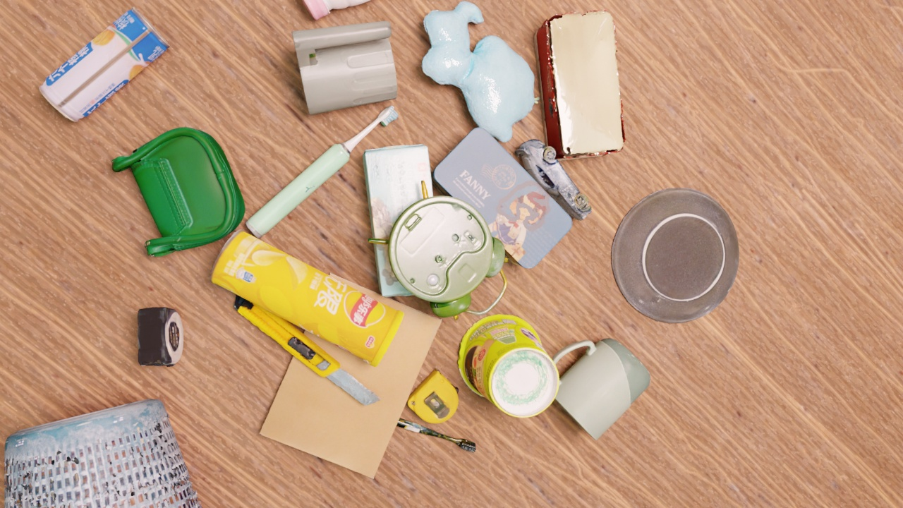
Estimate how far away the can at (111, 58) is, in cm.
70.9
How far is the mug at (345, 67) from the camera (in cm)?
71.4
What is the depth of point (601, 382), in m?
0.766
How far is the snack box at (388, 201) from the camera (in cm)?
77.1
